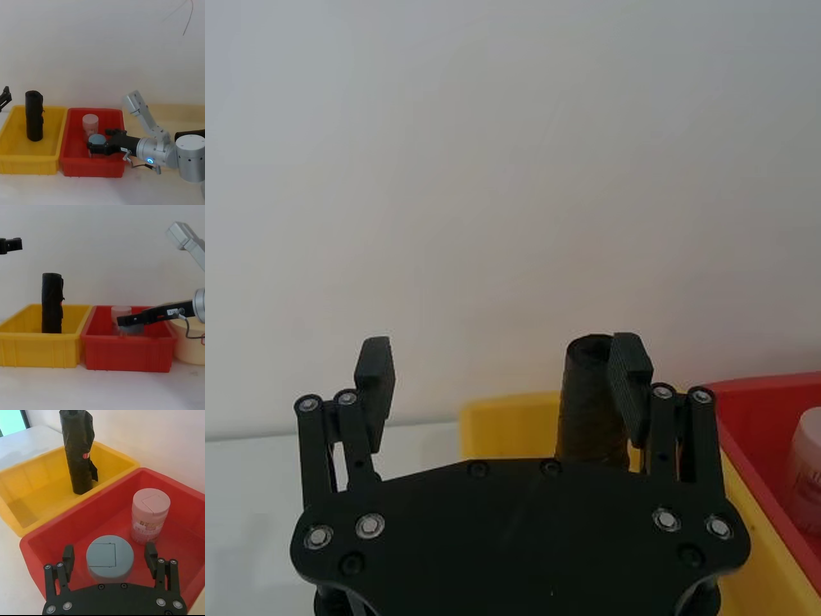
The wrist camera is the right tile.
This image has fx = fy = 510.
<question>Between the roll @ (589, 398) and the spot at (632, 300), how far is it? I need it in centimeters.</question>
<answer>16.8 cm</answer>
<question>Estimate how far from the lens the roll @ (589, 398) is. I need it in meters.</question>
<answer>Somewhere near 0.286 m.</answer>
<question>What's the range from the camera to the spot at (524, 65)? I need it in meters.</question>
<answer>I'd estimate 0.338 m.</answer>
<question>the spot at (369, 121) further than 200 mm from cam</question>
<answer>yes</answer>
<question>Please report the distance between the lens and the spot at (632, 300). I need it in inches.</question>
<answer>Approximately 17.0 in.</answer>
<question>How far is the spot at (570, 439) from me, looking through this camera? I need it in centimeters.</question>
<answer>It's roughly 30.3 cm from the lens.</answer>
